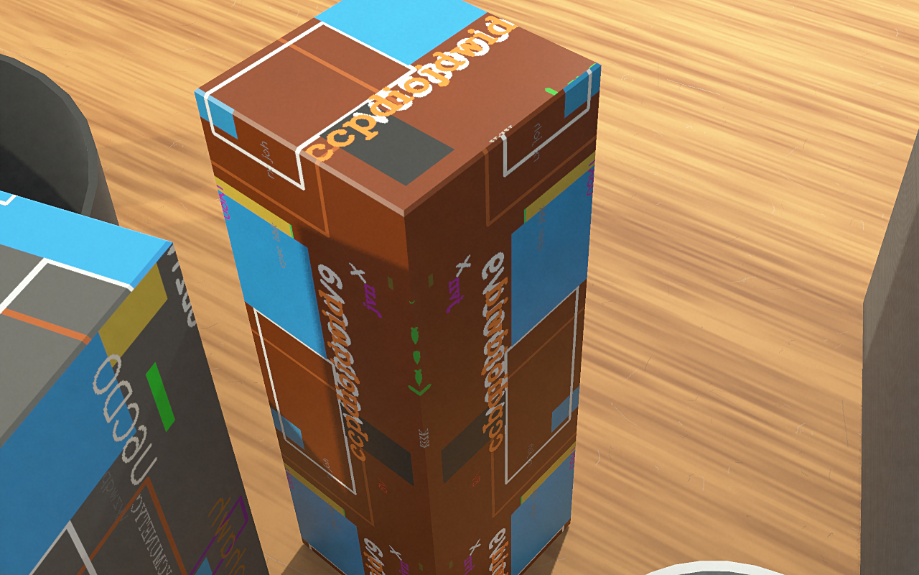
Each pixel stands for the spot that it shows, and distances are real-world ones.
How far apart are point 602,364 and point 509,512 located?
11.8 centimetres

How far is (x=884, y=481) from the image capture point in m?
0.384

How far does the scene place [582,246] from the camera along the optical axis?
1.035ft

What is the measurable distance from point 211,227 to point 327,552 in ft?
0.615

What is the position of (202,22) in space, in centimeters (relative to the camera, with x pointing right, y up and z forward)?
(-14.2, 14.6, 64.8)

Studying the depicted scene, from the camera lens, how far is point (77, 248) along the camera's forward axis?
231 mm

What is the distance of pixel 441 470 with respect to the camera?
1.030 feet

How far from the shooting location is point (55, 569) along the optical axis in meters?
0.224

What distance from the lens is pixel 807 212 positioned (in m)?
0.527

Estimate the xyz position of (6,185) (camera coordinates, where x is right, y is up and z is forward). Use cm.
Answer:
(-18.7, 4.2, 48.3)

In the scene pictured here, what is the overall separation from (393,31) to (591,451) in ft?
0.685

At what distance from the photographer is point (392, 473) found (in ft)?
1.063

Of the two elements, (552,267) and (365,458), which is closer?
(552,267)

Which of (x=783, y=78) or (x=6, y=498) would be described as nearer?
(x=6, y=498)

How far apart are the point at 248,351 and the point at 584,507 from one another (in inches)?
6.03

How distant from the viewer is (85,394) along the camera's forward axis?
0.218 meters

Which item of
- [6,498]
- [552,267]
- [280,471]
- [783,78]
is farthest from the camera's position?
[783,78]
